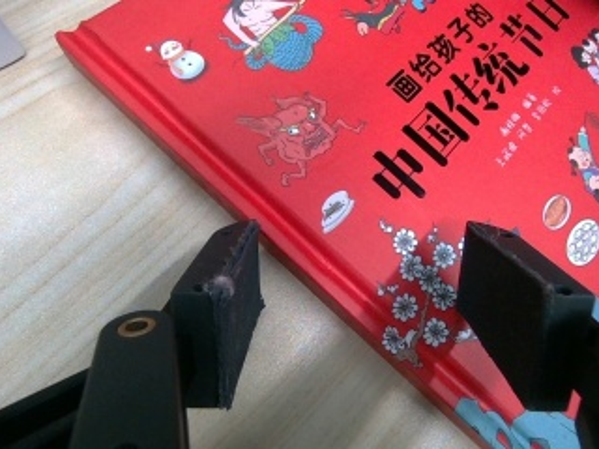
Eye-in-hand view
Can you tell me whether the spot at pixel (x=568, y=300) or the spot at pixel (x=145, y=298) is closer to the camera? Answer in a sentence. It's the spot at pixel (x=568, y=300).
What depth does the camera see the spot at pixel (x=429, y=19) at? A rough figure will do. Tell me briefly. 134 millimetres, roughly.
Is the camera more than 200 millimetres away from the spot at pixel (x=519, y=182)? No.
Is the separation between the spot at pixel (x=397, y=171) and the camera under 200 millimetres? Yes.
